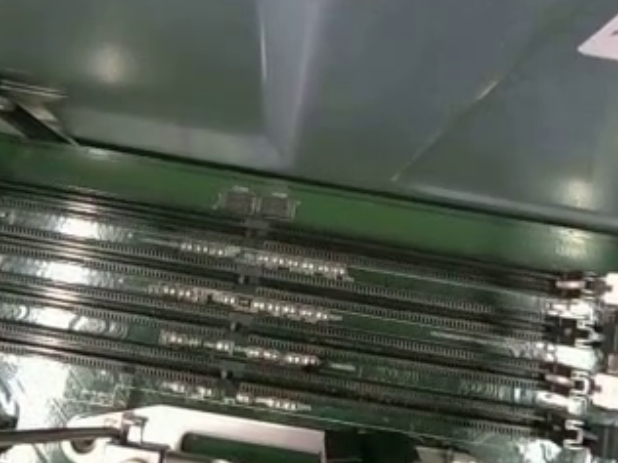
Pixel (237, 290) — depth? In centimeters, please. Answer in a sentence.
The camera sees pixel (237, 290) at a depth of 17.2 cm.
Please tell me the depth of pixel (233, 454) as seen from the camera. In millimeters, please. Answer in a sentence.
From where the picture was taken, pixel (233, 454) is about 169 mm away.
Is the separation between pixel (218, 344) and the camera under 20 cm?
Yes
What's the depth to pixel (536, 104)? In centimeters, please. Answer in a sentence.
Looking through the camera, pixel (536, 104) is about 9.5 cm away.
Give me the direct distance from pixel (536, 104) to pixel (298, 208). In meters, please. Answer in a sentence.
Going straight from pixel (536, 104) to pixel (298, 208) covers 0.086 m.
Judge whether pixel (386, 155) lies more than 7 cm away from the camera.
Yes
